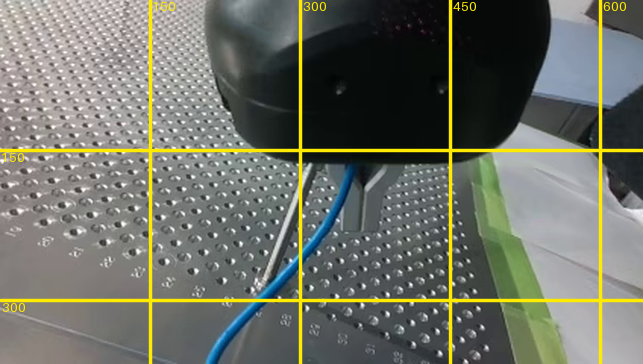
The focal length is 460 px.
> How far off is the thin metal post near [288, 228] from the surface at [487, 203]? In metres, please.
It's about 0.322 m.
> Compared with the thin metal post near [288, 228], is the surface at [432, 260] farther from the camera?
yes
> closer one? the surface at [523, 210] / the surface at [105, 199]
The surface at [105, 199], it seems.
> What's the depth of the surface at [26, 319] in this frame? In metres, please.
0.247 m, roughly.
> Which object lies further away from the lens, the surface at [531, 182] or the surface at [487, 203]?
The surface at [531, 182] lies farther out.
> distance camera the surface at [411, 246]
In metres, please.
Estimated at 0.418 m.
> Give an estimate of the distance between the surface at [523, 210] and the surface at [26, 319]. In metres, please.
Straight line: 0.513 m.
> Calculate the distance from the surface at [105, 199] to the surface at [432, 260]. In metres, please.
Roughly 0.273 m in a straight line.
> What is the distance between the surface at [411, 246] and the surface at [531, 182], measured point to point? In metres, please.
~0.317 m
